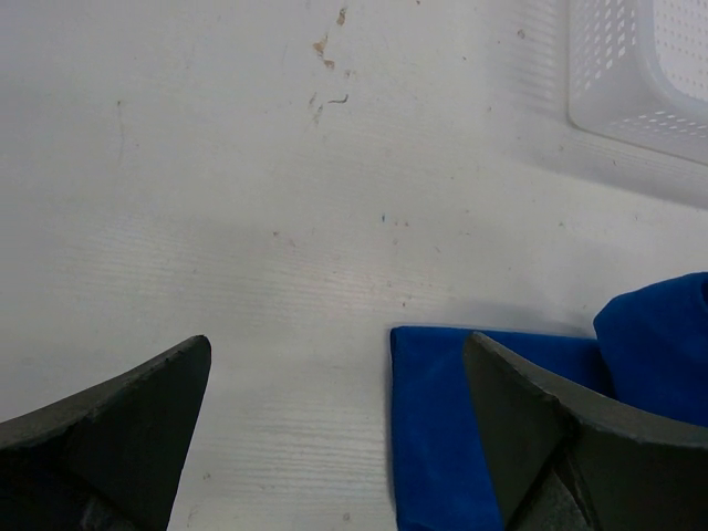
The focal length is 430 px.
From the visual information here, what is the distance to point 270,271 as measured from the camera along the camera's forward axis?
0.919 feet

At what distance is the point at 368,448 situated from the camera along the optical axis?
0.285 m

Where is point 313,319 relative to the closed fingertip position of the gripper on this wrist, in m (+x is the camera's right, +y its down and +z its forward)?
(-0.023, 0.009, 0.137)

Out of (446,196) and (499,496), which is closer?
(499,496)

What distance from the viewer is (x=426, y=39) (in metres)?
0.339

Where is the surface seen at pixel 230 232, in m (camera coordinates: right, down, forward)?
(-0.083, -0.023, 0.275)

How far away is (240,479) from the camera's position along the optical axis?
0.260 meters

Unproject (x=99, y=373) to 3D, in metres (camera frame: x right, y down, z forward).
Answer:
(-0.150, 0.060, 0.244)

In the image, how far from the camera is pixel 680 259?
0.396 m

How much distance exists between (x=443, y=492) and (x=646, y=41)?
0.320 metres

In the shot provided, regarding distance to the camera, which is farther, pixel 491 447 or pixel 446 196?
pixel 446 196

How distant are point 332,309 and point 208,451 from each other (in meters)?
0.115

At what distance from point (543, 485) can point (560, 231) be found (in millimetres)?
306

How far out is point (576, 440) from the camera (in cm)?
7.5

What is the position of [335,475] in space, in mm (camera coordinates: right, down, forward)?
(-16, 133, 277)

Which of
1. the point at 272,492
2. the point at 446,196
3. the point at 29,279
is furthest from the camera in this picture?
the point at 446,196

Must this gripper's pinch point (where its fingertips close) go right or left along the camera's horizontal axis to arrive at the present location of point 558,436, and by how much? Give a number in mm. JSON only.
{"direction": "right", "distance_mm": 46}

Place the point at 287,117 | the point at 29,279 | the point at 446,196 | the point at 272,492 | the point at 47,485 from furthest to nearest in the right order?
1. the point at 446,196
2. the point at 287,117
3. the point at 272,492
4. the point at 29,279
5. the point at 47,485

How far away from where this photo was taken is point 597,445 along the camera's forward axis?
6.9 centimetres

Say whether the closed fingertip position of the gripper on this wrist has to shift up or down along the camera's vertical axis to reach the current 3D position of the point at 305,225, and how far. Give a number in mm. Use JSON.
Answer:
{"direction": "up", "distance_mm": 54}

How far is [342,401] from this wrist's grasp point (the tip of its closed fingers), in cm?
15.0

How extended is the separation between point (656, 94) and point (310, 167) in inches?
8.97

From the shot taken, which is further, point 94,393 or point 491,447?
point 491,447

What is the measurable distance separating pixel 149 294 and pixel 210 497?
0.126 meters

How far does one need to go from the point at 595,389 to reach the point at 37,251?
1.299ft

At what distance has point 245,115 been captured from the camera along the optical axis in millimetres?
287

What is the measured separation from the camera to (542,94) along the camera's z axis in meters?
0.368
